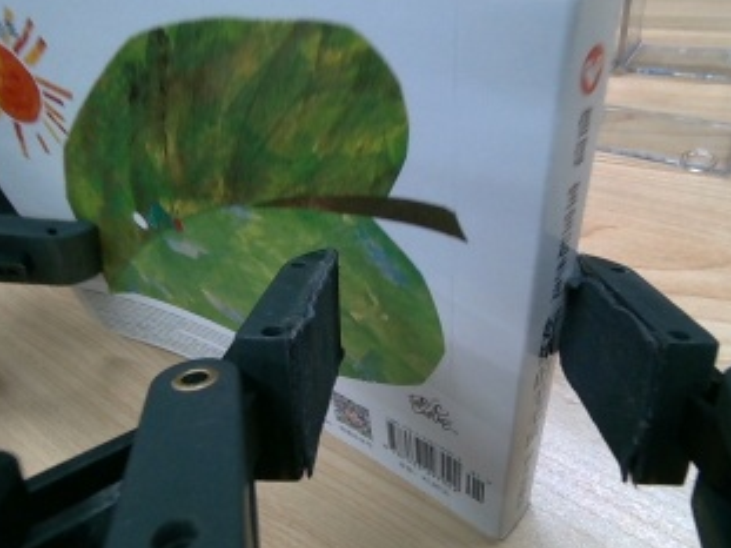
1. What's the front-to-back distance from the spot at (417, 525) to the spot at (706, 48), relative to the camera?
about 0.167 meters
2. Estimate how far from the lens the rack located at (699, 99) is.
about 0.271 meters
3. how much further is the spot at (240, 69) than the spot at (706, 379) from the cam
about 0.026 meters
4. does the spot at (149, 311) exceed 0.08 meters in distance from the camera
yep
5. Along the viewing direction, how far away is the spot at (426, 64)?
about 0.070 meters
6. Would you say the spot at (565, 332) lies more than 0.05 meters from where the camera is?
yep
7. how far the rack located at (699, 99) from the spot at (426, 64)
about 0.278 meters
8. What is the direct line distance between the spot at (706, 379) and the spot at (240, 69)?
about 0.091 meters
